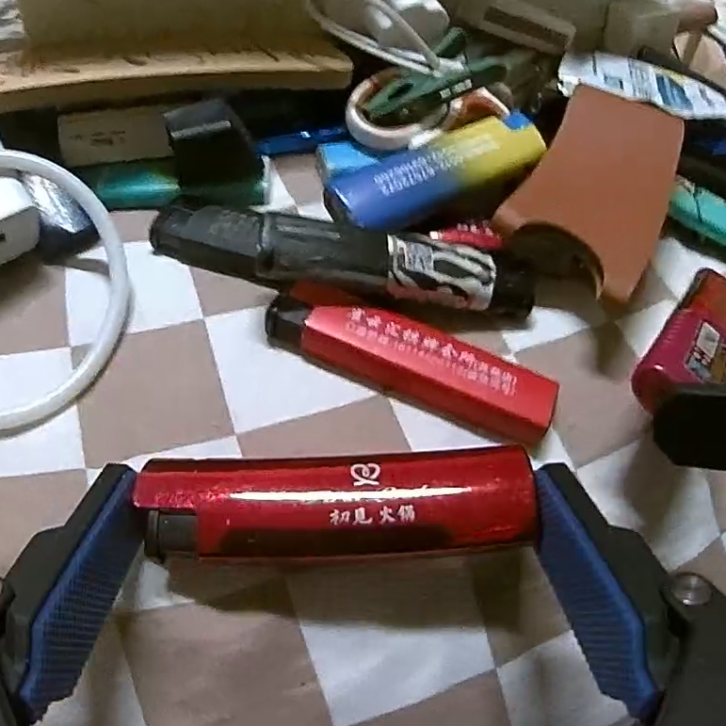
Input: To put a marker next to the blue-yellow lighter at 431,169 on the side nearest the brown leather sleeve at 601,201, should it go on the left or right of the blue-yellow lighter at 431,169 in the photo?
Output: right
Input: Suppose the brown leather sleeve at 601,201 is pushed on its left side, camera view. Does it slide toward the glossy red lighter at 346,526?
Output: no
